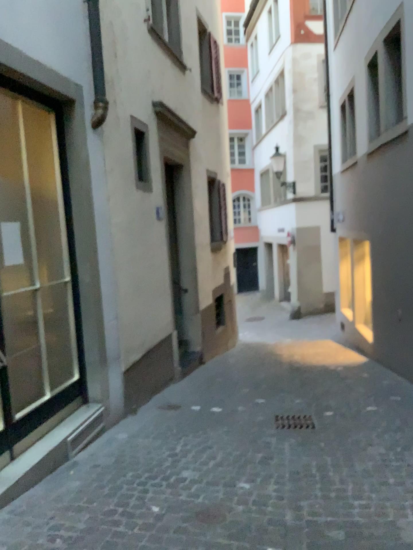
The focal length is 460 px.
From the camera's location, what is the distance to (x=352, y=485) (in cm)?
293

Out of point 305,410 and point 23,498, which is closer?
point 23,498

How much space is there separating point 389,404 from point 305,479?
1930mm

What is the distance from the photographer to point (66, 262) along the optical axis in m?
4.01

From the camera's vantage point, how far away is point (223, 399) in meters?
4.91

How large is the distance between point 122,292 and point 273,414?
1.86 metres

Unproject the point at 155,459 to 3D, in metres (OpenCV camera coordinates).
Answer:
(-0.37, 1.39, 3.37)

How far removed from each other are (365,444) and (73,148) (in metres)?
3.35

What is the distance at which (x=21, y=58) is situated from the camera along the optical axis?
3.00 m

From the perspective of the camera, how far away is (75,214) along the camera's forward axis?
3.91 metres

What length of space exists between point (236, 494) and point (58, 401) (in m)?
1.57

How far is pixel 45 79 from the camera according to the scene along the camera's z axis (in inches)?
127

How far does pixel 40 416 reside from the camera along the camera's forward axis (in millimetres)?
3350

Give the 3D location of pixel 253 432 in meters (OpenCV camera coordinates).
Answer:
(0.41, 1.40, 3.97)

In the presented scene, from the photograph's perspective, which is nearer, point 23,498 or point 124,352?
point 23,498

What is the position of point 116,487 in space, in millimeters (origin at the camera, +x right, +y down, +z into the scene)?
(-567, 1389, 2936)

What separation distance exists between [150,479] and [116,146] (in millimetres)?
2969

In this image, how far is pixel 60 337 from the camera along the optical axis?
3.75 metres

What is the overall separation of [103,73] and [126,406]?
3146 mm

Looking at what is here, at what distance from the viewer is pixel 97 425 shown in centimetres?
386
